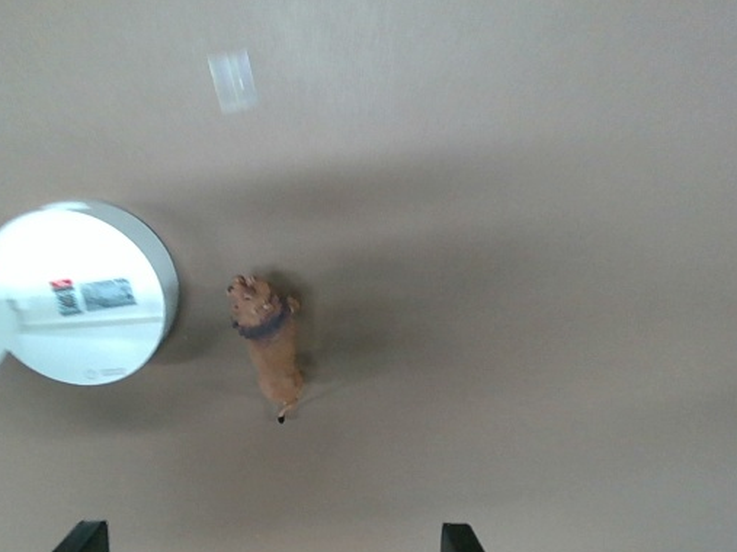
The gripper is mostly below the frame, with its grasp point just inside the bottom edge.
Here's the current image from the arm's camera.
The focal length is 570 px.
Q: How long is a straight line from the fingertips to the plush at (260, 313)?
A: ~16.2 centimeters
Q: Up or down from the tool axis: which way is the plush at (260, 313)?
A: up
